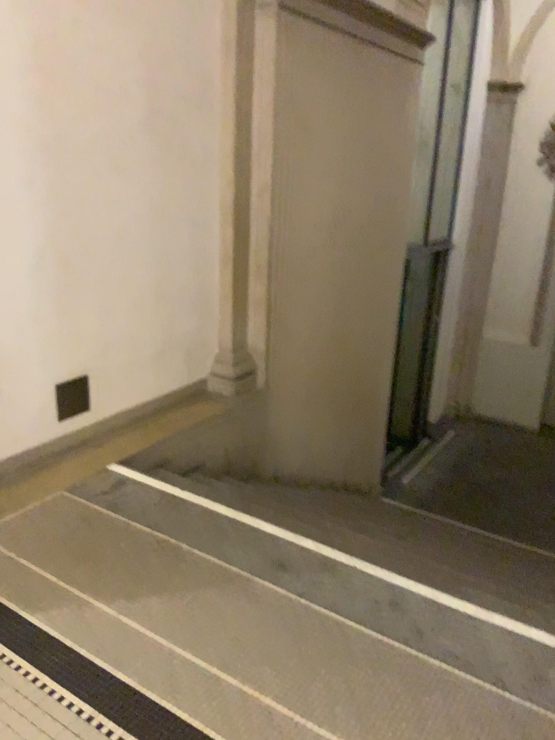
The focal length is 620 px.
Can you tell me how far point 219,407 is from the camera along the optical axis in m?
4.00

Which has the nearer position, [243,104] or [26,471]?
[26,471]

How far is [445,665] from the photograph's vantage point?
6.49 ft

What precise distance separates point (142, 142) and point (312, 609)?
250 centimetres

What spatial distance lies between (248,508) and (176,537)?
479mm

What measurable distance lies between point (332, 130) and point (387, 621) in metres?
3.44

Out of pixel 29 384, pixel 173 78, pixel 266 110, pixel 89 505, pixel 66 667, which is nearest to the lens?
pixel 66 667

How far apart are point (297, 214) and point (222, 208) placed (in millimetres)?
585

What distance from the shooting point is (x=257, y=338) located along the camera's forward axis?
4.25 meters

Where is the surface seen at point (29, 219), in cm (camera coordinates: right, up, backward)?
(-114, 68, -282)

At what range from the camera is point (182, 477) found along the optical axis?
3.59 meters

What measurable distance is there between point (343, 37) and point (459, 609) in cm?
376

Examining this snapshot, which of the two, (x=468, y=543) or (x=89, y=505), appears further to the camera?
(x=468, y=543)

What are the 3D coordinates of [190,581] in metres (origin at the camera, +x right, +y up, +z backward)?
(-0.33, -0.80, -2.32)

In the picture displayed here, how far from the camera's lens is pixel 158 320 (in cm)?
372

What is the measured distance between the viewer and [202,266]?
13.0ft

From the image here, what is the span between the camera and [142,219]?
11.3 feet

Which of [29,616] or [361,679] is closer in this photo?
[361,679]

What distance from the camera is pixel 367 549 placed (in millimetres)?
2900

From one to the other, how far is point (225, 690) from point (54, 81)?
2595 mm

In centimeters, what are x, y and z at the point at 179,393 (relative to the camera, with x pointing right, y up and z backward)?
(-65, -17, -405)

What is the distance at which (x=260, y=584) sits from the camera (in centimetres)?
231

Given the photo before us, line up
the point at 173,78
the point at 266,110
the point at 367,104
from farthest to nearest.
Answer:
the point at 367,104 → the point at 266,110 → the point at 173,78
